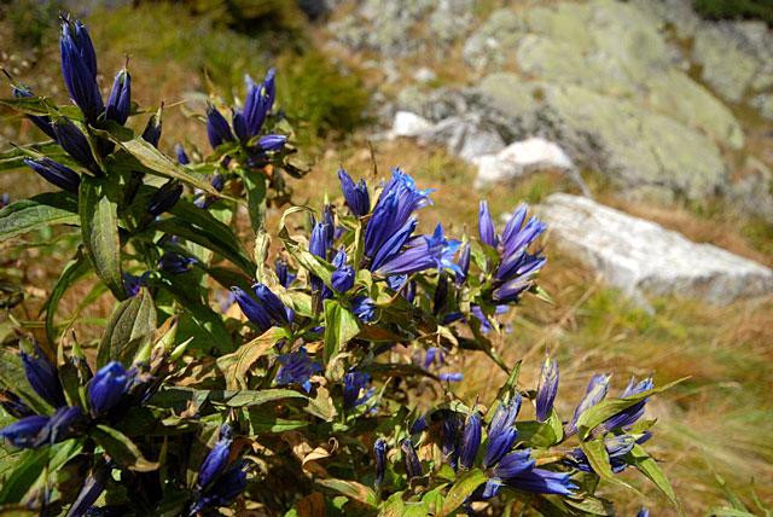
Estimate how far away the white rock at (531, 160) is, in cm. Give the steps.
Opposite edges: (473, 164), (566, 153)
Physical span ~ 29.4 cm
Span in pixels = sqrt((566 - 473)**2 + (164 - 153)**2) = 94 px
Focal length ~ 680 px
Depth = focal length * physical span / span in pixels = 680 * 29.4 / 94 = 212.7 cm
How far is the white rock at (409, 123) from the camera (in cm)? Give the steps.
Opposite edges: (392, 123), (433, 124)
Physical span ~ 12.9 cm
Span in pixels = sqrt((433 - 392)**2 + (124 - 123)**2) = 41 px
Depth = focal length * physical span / span in pixels = 680 * 12.9 / 41 = 214.0 cm
